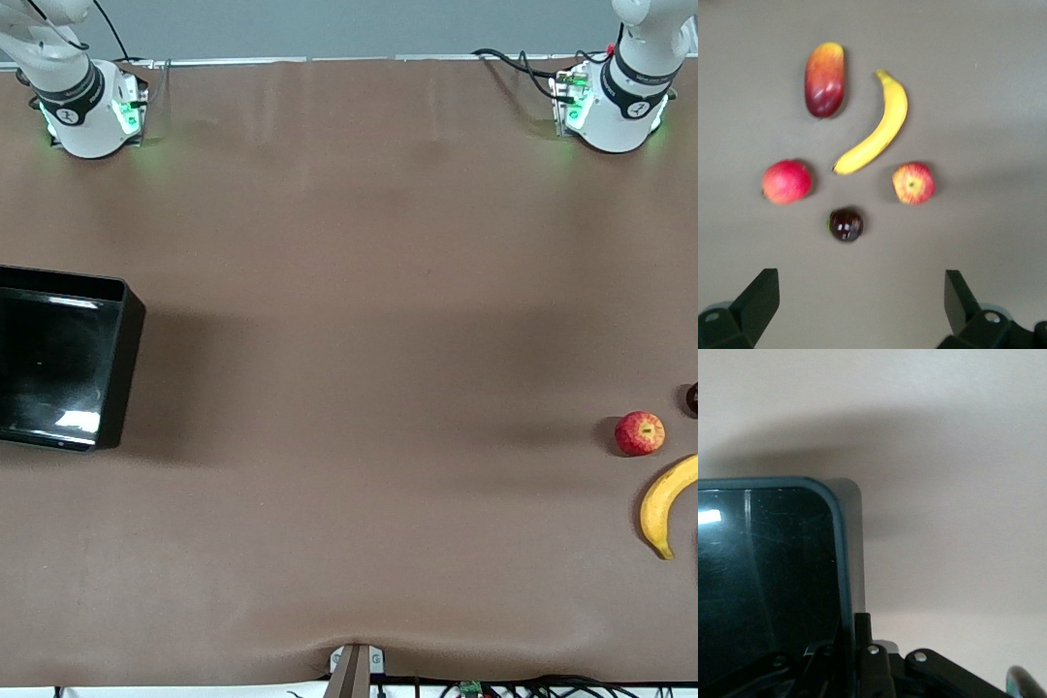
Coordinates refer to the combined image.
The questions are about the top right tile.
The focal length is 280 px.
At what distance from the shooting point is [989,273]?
0.51 m

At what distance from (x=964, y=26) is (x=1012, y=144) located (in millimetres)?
214

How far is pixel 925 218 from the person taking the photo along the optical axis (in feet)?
1.68

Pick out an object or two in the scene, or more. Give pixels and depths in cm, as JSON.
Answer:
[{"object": "plum", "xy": [845, 224], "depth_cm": 47.4}, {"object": "apple", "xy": [912, 182], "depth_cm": 44.4}, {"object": "banana", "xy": [879, 128], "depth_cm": 46.2}]

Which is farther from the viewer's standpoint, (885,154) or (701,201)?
(701,201)

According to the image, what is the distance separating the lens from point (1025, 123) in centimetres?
47.5

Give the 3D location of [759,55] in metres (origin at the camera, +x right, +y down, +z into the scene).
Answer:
(-0.198, -0.209, 0.499)

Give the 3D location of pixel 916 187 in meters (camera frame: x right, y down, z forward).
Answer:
(0.070, 0.020, 0.445)

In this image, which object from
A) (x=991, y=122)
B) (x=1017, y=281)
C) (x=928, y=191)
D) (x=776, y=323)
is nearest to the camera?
(x=928, y=191)

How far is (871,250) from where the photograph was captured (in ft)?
1.73

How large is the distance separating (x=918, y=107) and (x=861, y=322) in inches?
16.69

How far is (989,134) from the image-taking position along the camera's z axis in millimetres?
483

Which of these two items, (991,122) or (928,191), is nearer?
(928,191)

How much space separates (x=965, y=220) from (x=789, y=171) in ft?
1.05

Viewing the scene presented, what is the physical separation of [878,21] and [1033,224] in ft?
1.47

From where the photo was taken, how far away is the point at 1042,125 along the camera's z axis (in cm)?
47.3

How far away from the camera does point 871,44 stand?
18.96 inches

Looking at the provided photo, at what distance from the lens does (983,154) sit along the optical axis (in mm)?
488
